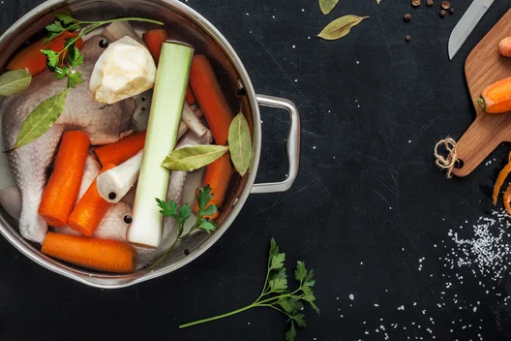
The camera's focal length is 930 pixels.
Give me the width of the carrot located at (91, 252), please. [mm] No need to be exact. 25 mm
Does the width of the parsley sprig located at (70, 47) exceed 20 mm? Yes
How wide should I open the fingers to get around the carrot chunk located at (65, 178) in mm? No need to be exact. 25 mm
What's the physical length of the pot handle located at (289, 145) in mm? No need to be exact. 77 mm
Okay, and how long is the carrot chunk located at (65, 178) in mm? No need to be exact. 81 mm
So how far away from us is the parsley sprig located at (70, 47) in this picture in mm? No need to be exact. 742 mm
